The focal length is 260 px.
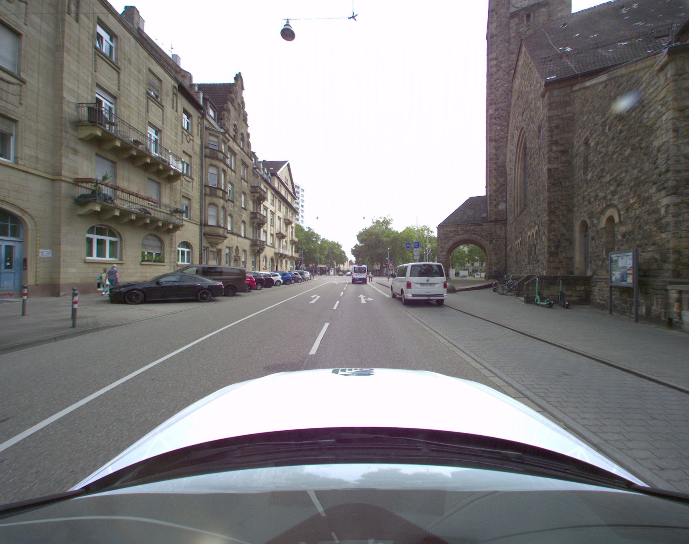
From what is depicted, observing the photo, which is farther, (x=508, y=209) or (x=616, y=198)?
(x=508, y=209)

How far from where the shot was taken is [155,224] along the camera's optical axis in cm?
1653

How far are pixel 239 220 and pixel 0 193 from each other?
2134 centimetres

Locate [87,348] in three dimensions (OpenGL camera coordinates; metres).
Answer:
(-5.53, -1.63, -5.44)

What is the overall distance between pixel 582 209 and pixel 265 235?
38.2 m

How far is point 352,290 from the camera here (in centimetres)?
2149

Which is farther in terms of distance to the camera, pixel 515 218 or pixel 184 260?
pixel 515 218

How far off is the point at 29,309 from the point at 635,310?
62.9 ft

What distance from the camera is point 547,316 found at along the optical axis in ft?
26.4

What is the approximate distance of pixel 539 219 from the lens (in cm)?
1440

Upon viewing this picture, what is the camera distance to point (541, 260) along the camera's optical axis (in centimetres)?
1390

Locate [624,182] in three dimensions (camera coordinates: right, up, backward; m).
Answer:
(8.92, 2.81, -8.35)

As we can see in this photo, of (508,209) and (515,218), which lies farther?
(508,209)

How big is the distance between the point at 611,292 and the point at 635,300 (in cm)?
141

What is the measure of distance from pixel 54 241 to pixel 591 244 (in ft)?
77.4

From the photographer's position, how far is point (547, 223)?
1299 centimetres

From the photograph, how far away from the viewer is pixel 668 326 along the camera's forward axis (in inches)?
249

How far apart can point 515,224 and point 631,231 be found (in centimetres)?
1598

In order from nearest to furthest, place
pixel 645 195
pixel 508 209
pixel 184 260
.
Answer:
pixel 645 195 < pixel 184 260 < pixel 508 209

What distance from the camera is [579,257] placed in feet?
39.7

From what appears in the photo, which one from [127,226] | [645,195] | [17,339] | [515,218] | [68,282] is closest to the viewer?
[17,339]

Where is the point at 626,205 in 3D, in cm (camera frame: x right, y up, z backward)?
(884, 205, -822)

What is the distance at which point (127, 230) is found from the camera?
1531 centimetres
